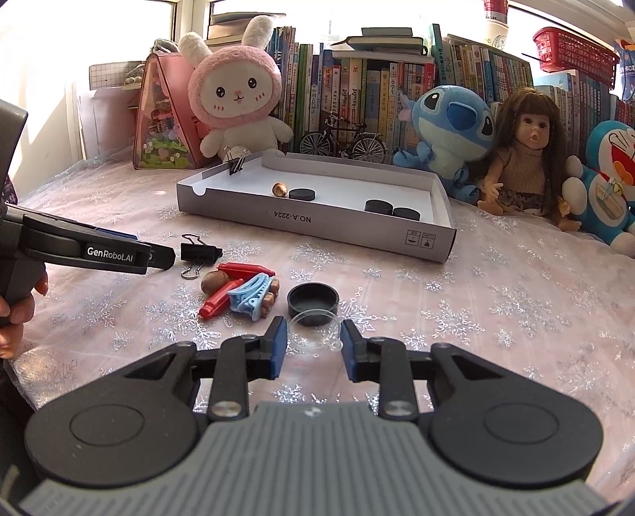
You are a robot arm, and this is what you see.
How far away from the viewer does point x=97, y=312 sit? 175 mm
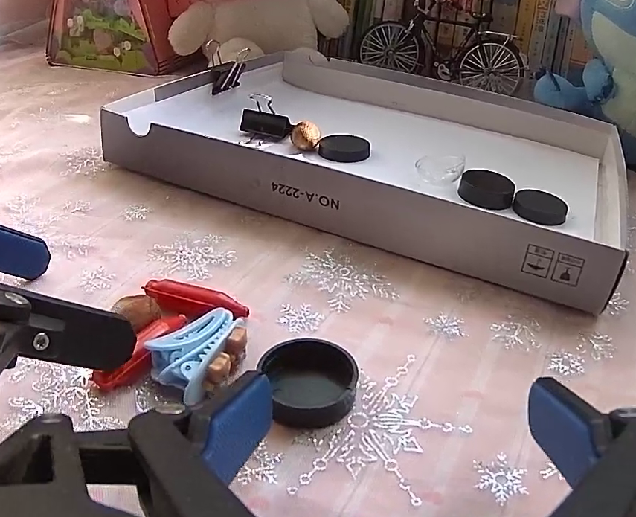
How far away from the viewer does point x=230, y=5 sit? 483 mm
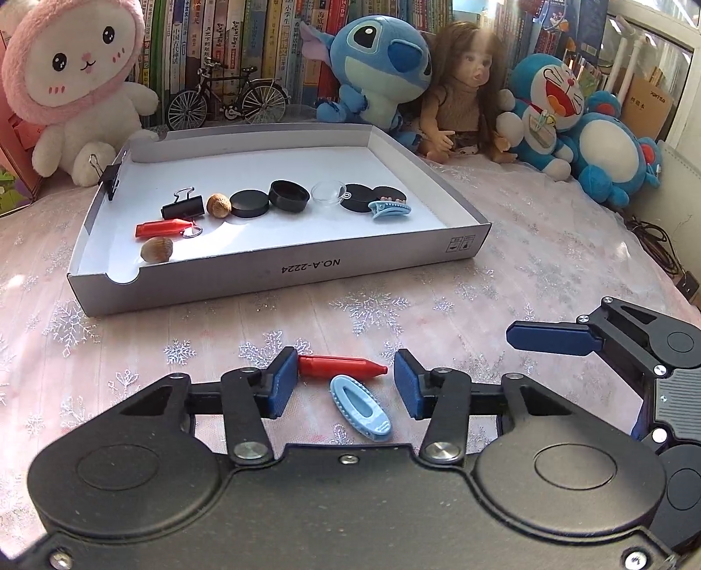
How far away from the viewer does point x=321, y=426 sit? 148 mm
